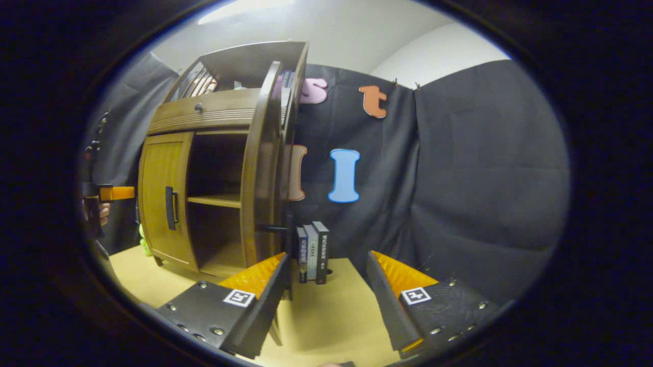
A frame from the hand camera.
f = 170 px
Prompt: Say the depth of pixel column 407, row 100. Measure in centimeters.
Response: 98

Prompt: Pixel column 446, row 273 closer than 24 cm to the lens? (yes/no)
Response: no

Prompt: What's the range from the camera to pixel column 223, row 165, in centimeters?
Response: 67

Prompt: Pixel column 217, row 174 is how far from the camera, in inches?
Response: 26

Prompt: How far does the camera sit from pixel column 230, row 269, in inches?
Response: 17

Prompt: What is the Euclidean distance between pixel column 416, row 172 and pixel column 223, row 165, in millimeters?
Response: 1107

